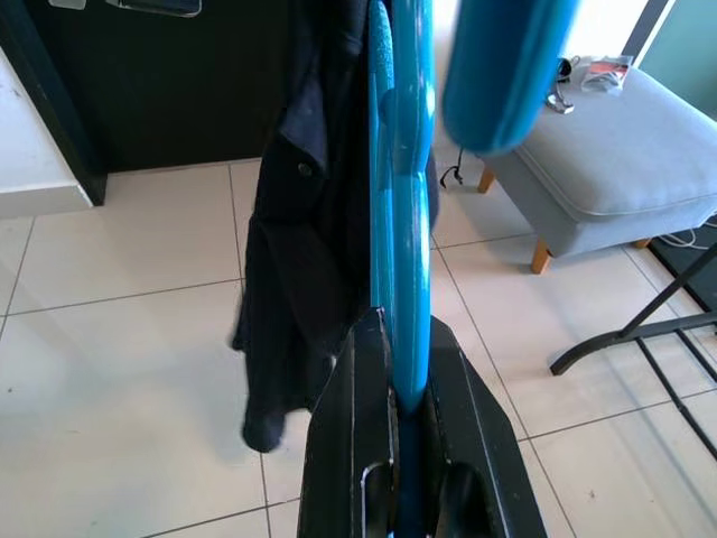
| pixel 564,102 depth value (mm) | 1080 |
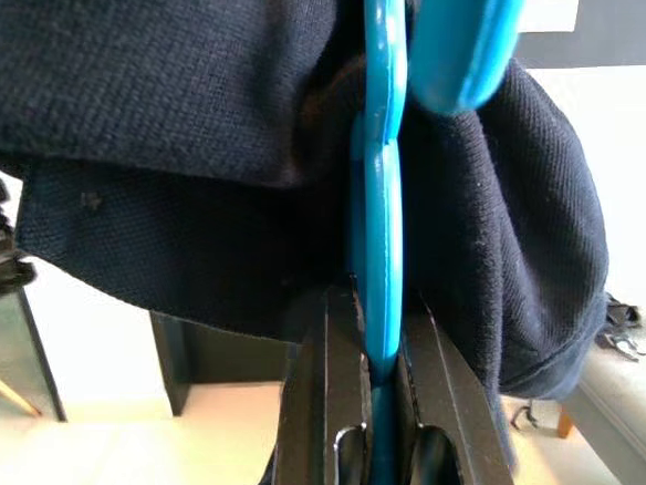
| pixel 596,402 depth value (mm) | 920 |
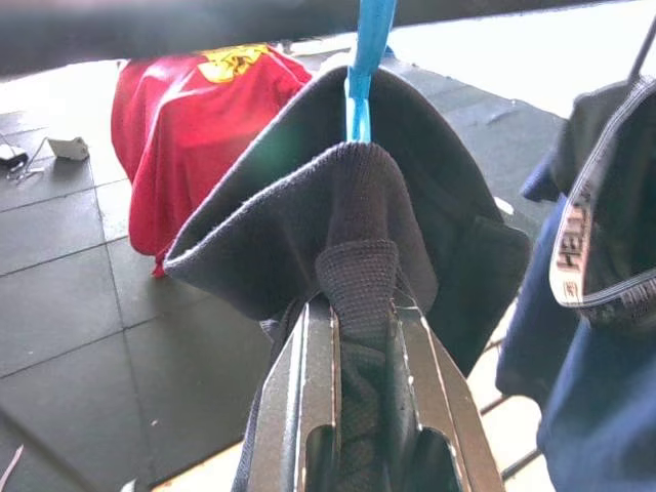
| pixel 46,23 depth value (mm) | 130 |
